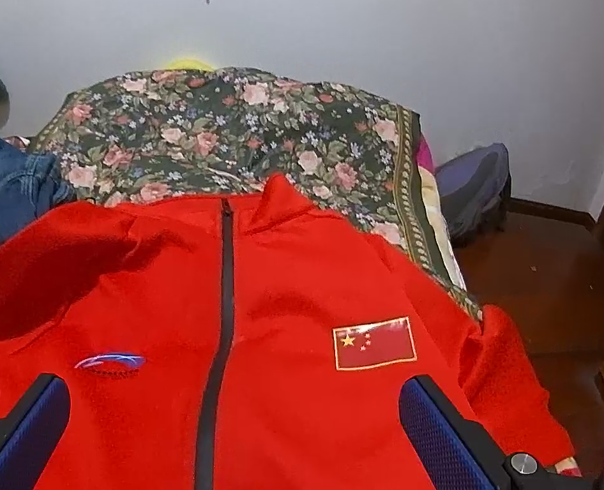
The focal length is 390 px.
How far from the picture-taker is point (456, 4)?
1260 millimetres

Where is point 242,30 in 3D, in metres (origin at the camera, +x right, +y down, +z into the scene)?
(-0.188, -0.810, 1.311)

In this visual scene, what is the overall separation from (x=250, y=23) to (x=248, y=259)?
1.273 metres

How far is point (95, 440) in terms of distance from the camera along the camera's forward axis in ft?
0.685

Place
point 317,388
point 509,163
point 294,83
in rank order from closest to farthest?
point 317,388
point 294,83
point 509,163

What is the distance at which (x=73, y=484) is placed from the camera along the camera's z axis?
17.7 cm

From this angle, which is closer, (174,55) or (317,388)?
(317,388)

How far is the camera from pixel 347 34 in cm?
134.1

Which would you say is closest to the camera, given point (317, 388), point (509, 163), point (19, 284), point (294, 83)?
point (317, 388)

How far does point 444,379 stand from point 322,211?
0.214 m

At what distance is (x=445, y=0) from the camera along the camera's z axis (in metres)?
1.253

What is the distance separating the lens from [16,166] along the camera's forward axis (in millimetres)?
373

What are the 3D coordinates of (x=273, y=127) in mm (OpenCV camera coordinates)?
(-47, -214, 692)

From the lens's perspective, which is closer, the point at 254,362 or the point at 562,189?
the point at 254,362

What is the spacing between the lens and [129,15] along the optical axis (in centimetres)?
121.8

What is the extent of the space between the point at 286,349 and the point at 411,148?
61.1 cm

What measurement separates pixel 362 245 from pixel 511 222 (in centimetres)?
169.5

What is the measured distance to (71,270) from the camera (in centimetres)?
31.1

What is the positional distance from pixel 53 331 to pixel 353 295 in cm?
26.9

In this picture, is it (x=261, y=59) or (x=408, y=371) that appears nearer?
(x=408, y=371)

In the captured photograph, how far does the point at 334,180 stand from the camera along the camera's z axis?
0.694m

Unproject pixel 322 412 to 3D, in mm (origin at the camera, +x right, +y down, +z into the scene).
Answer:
(15, 101, 223)

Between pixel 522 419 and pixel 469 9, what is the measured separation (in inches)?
61.17
